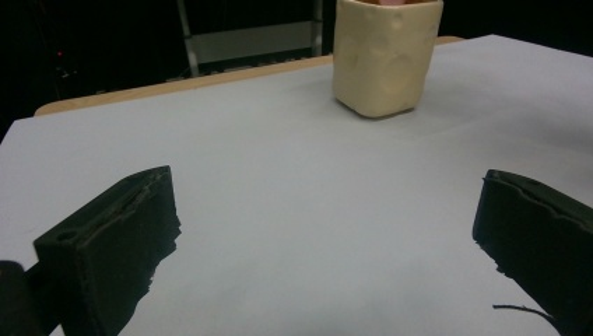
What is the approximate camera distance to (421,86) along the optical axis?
1.072 feet

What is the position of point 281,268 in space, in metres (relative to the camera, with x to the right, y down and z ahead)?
(-0.009, 0.060, 0.184)

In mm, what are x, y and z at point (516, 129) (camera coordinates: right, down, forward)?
(228, -40, 311)

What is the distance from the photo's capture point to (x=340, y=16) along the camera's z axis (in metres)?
0.305

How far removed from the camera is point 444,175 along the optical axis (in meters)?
0.253

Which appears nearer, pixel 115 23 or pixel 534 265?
pixel 534 265

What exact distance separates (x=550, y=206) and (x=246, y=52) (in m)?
1.838

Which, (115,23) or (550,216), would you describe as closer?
(550,216)

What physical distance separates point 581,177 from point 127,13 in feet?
5.763

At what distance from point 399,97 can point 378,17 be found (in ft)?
0.284

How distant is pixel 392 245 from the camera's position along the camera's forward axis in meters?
0.196

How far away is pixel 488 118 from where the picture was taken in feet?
1.090

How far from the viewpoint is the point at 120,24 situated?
1460 mm

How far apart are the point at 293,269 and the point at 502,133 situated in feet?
0.860

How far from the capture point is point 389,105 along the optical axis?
32.0 cm

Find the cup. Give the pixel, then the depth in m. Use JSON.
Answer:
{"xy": [385, 59], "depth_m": 0.285}

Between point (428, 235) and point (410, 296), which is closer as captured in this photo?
point (410, 296)

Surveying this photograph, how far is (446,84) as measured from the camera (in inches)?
16.04
